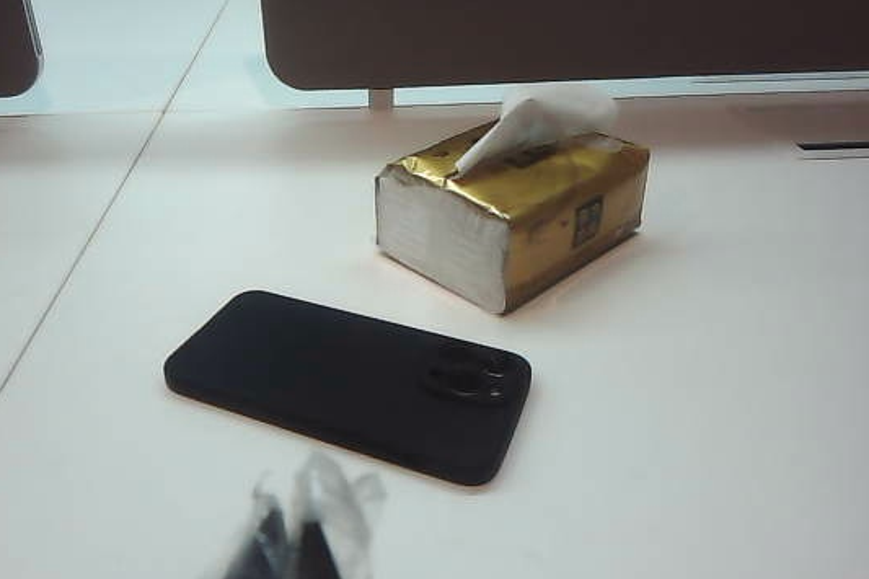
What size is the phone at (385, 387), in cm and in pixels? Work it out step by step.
True size ≈ 16.1 cm
Opposite edges: (199, 330), (514, 427)
Size in pixels = √((514 − 199)² + (427 − 330)²) = 330 px
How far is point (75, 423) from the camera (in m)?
0.331
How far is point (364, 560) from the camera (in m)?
0.265
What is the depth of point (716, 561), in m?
0.261
